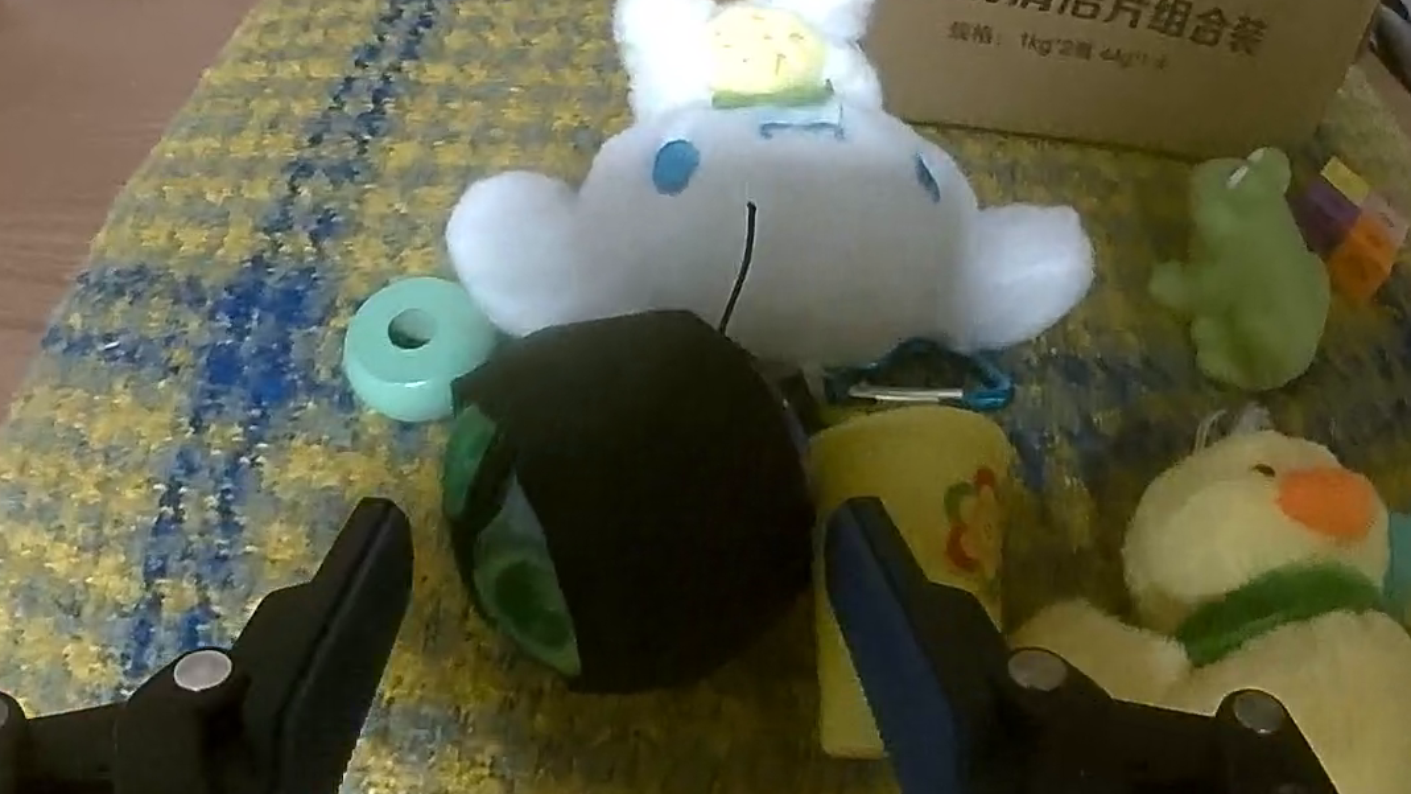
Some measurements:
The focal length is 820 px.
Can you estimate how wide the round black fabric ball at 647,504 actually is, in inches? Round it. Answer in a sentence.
The real-world width of the round black fabric ball at 647,504 is close to 2 in.
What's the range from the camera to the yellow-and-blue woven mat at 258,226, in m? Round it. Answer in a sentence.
The estimated depth of the yellow-and-blue woven mat at 258,226 from the camera is 0.22 m.
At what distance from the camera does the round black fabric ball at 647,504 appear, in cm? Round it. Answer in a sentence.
In this image, the depth of the round black fabric ball at 647,504 is roughly 10 cm.
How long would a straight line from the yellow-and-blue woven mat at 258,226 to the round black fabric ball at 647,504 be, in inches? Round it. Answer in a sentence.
The round black fabric ball at 647,504 lies at a distance from the yellow-and-blue woven mat at 258,226 of about 7 in.
